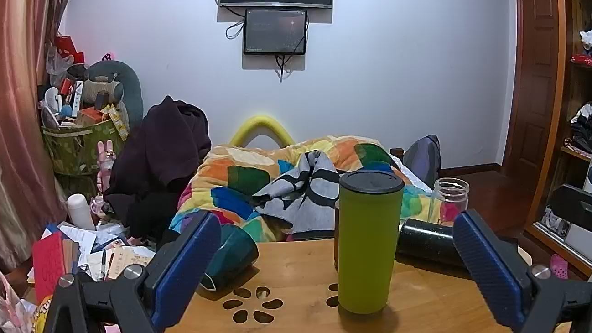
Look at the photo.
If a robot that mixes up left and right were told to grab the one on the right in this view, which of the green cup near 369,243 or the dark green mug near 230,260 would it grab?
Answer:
The dark green mug
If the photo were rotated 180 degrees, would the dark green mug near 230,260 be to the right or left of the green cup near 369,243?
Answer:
Right
